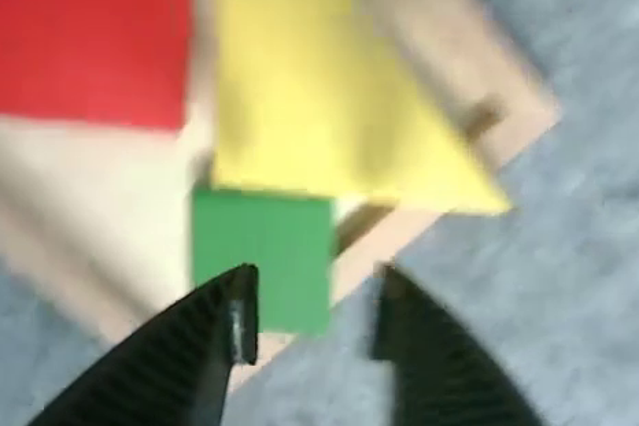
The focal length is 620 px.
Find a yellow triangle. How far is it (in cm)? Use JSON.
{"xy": [327, 117], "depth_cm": 14.4}
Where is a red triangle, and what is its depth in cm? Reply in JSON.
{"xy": [82, 37], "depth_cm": 13.6}
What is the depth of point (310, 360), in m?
0.175
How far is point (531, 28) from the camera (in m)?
0.144
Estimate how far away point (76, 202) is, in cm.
15.6
